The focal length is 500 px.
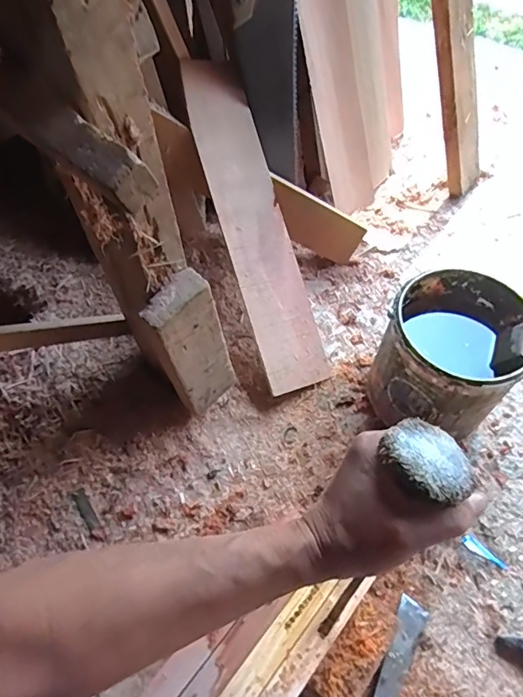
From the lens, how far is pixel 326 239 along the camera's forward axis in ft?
2.91

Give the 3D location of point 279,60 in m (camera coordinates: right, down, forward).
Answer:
(0.028, -0.449, 0.776)

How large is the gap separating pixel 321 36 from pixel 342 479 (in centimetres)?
75.7

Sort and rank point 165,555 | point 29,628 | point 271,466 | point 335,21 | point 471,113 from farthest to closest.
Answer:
point 471,113 → point 335,21 → point 271,466 → point 165,555 → point 29,628

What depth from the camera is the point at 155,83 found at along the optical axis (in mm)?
727

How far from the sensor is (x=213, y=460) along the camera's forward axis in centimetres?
70.2

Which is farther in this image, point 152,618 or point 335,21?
point 335,21

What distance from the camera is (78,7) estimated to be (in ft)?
0.95

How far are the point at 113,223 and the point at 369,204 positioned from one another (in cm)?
70.0

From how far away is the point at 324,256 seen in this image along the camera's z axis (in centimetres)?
90.2

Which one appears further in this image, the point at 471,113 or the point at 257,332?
the point at 471,113

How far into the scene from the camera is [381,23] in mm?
945

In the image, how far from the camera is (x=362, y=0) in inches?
34.01

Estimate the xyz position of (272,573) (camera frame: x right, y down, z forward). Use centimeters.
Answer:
(0.7, 14.3, 31.7)

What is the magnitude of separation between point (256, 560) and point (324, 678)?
11.62 inches

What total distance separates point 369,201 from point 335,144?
0.14 m

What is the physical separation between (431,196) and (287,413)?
1.929ft

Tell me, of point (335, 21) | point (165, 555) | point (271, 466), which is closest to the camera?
point (165, 555)

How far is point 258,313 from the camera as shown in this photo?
745 mm

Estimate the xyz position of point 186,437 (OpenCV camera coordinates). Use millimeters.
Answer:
(-107, 127, 707)

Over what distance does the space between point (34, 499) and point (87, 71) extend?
20.01 inches

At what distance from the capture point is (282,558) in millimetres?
317

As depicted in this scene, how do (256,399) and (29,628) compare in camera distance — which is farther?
(256,399)
